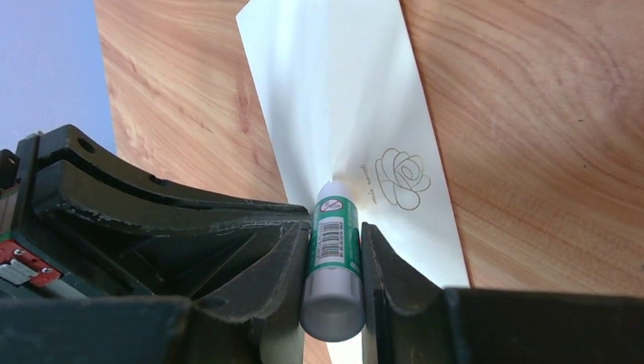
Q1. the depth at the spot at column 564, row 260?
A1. ~115mm.

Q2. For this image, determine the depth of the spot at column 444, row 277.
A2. ~153mm.

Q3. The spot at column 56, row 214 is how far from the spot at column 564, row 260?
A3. ~162mm.

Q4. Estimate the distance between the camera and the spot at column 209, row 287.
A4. ~177mm.

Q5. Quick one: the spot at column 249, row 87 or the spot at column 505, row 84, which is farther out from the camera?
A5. The spot at column 249, row 87.

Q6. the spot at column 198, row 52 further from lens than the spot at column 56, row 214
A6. Yes.

